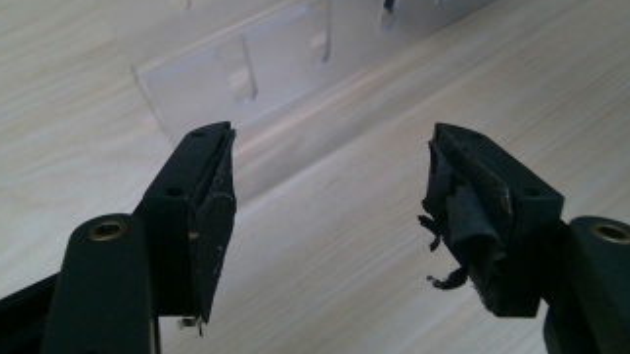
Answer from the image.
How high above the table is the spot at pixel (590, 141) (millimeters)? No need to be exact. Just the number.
0
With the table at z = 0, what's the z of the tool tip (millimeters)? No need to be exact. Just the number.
94
